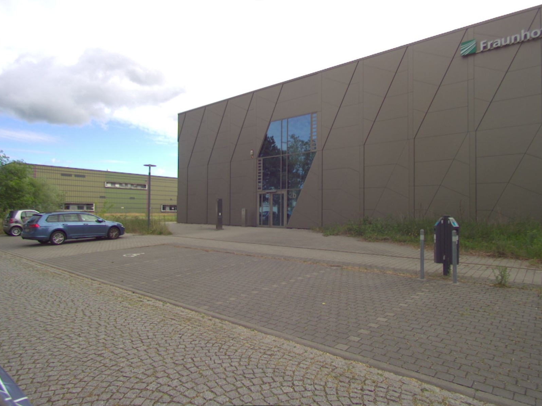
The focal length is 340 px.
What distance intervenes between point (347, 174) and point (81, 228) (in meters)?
14.4

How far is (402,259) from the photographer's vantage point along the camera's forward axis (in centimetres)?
1049

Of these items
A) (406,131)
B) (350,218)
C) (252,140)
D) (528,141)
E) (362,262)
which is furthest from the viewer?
(252,140)

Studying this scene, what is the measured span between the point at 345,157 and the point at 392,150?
109 inches

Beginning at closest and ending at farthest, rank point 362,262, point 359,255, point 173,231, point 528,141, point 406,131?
point 362,262
point 359,255
point 528,141
point 406,131
point 173,231

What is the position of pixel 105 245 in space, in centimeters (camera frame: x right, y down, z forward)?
(-745, 187, 1499)

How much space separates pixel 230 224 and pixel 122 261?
15.7 meters

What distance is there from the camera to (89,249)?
1363cm

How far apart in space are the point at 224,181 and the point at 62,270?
1807 centimetres

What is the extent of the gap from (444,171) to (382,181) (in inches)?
121

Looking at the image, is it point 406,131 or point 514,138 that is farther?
point 406,131

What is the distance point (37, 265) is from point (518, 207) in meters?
18.7

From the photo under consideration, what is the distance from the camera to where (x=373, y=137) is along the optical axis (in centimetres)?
1918

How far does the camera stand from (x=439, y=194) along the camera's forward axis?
17.0 metres

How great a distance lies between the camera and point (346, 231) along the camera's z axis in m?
18.0

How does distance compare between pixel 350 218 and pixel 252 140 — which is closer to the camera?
pixel 350 218

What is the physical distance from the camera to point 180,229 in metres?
24.9

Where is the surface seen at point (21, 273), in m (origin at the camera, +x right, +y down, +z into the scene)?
(-6.34, 1.75, 8.41)

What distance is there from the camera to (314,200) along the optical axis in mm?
21558

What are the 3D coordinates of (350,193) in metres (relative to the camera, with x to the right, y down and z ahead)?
(4.64, -0.55, 20.01)

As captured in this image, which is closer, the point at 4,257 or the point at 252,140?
the point at 4,257

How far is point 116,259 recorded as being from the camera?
11184 mm

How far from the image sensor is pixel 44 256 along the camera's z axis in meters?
12.0
